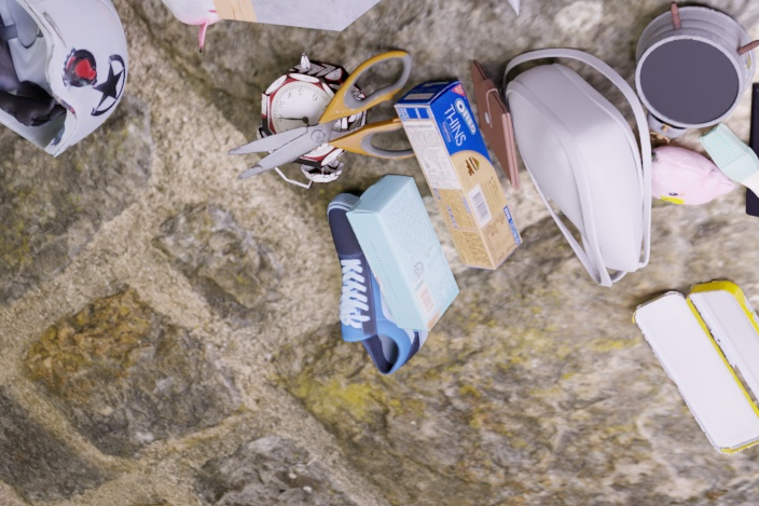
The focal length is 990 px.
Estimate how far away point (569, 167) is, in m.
0.90
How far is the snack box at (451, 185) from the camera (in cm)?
105.0
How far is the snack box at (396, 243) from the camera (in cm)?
115.2
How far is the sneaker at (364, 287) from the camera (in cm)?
120.3
